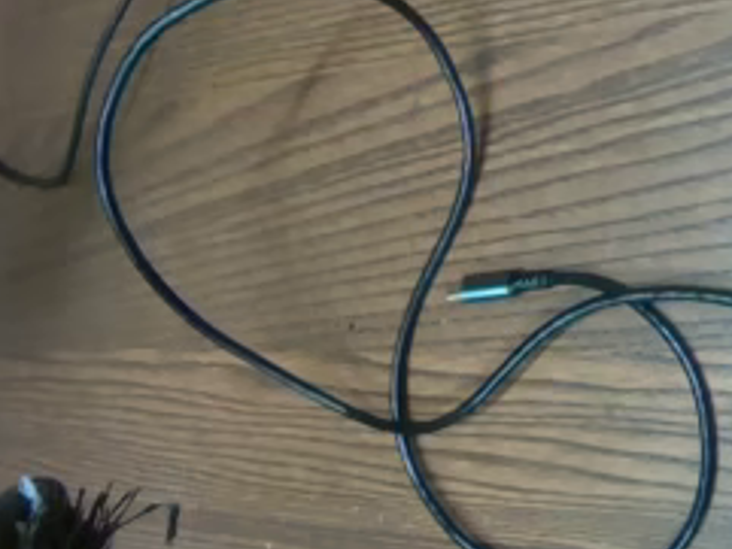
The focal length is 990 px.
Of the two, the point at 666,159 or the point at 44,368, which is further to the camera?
the point at 44,368

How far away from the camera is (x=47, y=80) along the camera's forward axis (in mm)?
558

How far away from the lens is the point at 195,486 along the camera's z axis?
0.496 meters

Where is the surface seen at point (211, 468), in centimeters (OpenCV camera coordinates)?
(-6.7, 8.8, 48.9)

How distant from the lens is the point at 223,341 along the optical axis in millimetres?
479

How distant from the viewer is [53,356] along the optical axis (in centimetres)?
55.9

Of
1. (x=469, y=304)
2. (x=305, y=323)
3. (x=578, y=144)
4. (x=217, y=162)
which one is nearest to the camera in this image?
(x=578, y=144)

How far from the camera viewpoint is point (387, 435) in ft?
1.389

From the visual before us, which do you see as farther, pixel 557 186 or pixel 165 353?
pixel 165 353

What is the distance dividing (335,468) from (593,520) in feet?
0.403

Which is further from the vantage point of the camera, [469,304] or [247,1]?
[247,1]

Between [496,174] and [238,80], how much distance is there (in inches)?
5.79

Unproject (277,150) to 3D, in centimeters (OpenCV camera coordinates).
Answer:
(-3.7, -5.6, 45.6)

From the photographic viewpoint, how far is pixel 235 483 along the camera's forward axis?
479 mm

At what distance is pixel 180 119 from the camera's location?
49.5 cm

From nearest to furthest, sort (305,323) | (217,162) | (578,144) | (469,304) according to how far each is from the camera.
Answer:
(578,144) → (469,304) → (305,323) → (217,162)

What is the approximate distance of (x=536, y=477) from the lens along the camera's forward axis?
379 millimetres

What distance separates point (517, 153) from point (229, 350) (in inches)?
6.89

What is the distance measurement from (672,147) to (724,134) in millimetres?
20

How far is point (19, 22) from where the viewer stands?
57.2cm

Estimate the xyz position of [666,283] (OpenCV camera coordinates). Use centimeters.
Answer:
(10.6, 0.4, 34.0)

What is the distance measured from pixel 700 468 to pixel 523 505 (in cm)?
7.5

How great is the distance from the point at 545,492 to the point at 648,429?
5.1 centimetres
